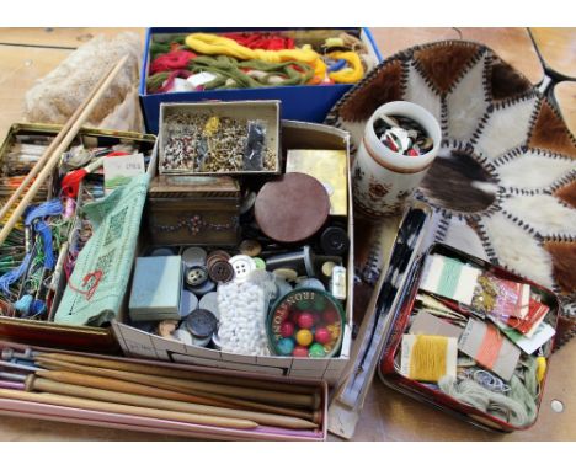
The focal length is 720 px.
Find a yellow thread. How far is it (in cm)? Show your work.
Position in the image: (259, 54)
Edges: (186, 41), (325, 64)
Span in the image = sqrt((325 - 186)^2 + (64 - 41)^2) = 141 px
Physical span ≈ 19.0 cm
Depth = focal length * physical span / span in the image = 720 * 19.0 / 141 = 97.0 cm
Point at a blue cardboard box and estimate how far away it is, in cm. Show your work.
Position in the image: (289, 96)
Edges: (139, 89), (380, 59)
Span in the image = sqrt((380 - 139)^2 + (89 - 59)^2) = 243 px
Physical span ≈ 30.6 cm
Depth = focal length * physical span / span in the image = 720 * 30.6 / 243 = 90.7 cm
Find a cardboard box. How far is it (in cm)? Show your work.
Position in the image: (255, 362)
Edges: (218, 367), (348, 140)
Span in the image = sqrt((348 - 218)^2 + (367 - 140)^2) = 262 px
Physical span ≈ 25.9 cm
Depth = focal length * physical span / span in the image = 720 * 25.9 / 262 = 71.2 cm
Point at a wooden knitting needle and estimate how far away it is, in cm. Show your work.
Position in the image: (147, 400)
Edges: (26, 380), (314, 427)
Span in the image = sqrt((314 - 26)^2 + (427 - 380)^2) = 292 px
Physical span ≈ 29.3 cm
Depth = focal length * physical span / span in the image = 720 * 29.3 / 292 = 72.2 cm
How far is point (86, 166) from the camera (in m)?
0.860
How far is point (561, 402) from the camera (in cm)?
79.1
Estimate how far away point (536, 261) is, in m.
0.889
